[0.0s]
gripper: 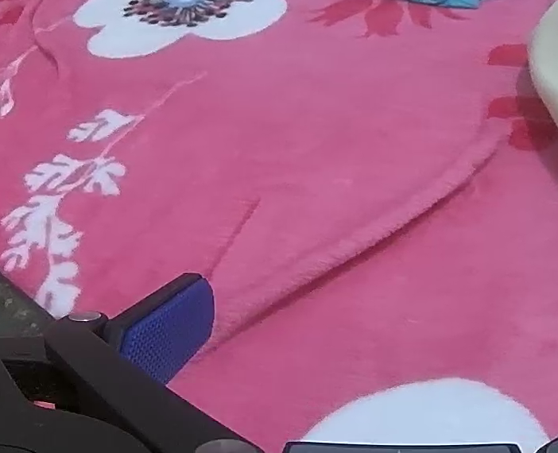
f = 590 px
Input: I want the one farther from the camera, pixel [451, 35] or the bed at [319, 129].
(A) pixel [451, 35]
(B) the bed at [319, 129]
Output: (A) pixel [451, 35]
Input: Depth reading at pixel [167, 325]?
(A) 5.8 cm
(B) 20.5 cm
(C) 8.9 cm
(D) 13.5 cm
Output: (D) 13.5 cm
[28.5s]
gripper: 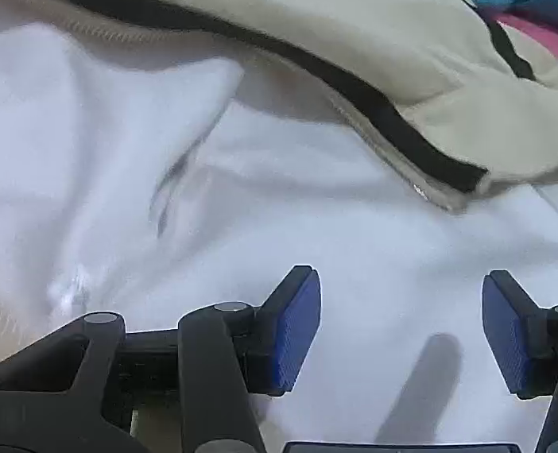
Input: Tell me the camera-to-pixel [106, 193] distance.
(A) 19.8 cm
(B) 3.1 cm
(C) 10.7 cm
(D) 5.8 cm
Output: (A) 19.8 cm
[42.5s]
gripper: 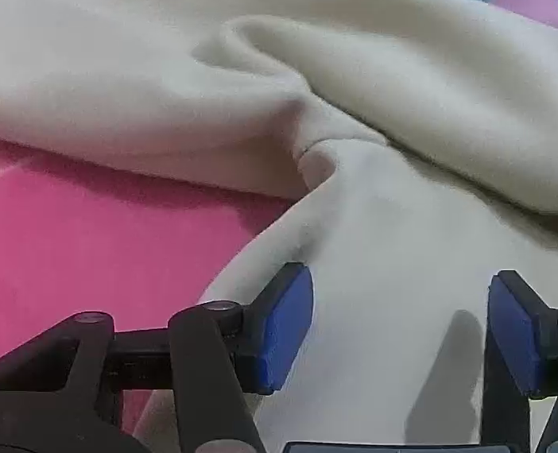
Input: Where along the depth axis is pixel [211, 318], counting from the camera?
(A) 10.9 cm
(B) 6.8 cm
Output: (A) 10.9 cm
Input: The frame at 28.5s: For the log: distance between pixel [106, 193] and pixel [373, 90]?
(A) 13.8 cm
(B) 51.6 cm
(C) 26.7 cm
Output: (A) 13.8 cm
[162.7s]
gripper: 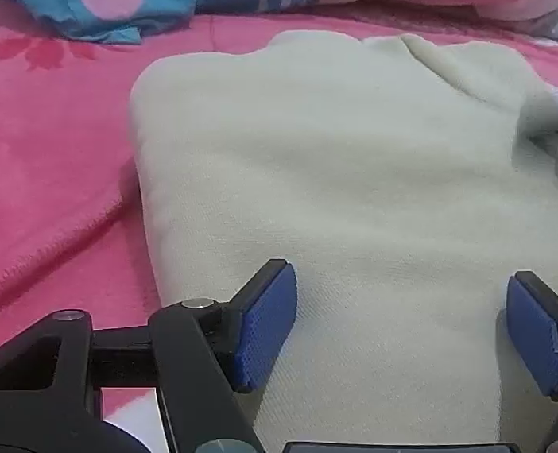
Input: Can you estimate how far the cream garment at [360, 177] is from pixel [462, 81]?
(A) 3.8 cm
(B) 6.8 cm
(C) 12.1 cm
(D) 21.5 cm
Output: (C) 12.1 cm
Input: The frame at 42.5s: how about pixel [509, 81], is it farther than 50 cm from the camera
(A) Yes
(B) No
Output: (B) No
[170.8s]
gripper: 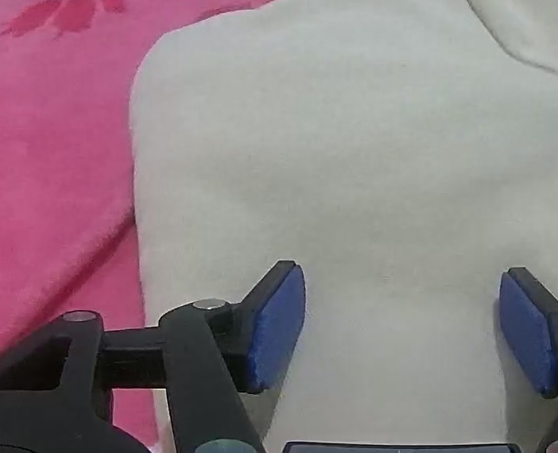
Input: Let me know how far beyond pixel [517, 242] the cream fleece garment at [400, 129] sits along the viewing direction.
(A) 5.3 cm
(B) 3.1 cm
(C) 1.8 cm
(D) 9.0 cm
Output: (B) 3.1 cm
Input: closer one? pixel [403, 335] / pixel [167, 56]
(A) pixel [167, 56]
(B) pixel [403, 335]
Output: (B) pixel [403, 335]
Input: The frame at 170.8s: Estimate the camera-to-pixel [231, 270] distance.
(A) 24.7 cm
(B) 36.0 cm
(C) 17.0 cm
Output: (C) 17.0 cm
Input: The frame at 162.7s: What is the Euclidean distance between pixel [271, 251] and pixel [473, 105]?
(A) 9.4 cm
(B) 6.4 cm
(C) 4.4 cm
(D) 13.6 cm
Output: (D) 13.6 cm
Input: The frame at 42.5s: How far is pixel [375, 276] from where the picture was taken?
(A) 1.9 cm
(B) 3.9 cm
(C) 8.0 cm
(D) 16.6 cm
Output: (D) 16.6 cm
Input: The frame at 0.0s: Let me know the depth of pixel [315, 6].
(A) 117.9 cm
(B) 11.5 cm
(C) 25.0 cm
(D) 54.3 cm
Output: (D) 54.3 cm
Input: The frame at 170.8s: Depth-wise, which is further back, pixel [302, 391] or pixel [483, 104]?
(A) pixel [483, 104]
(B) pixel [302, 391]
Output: (A) pixel [483, 104]
